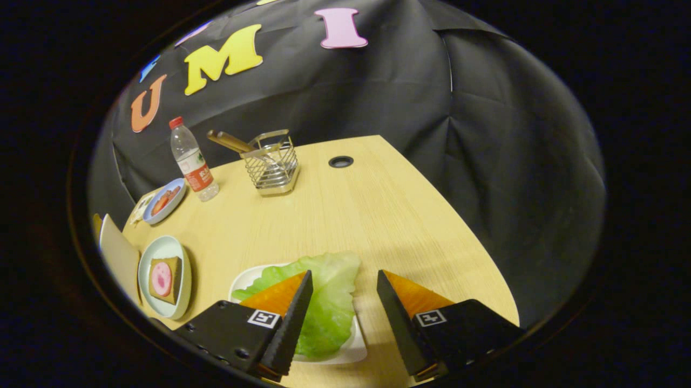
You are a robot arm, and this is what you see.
What's the as-the-crow-flies distance from point (292, 117) to point (429, 112)? [cm] Just the number.

54.0

How much distance separates the camera from the pale wooden worktop near (378, 215)? [cm] Just the number.

24.9

Which sits further from the lens, point (232, 264) or point (455, 131)?

point (455, 131)

Distance of point (329, 114) from the lens? [cm] Just the number.

57.6

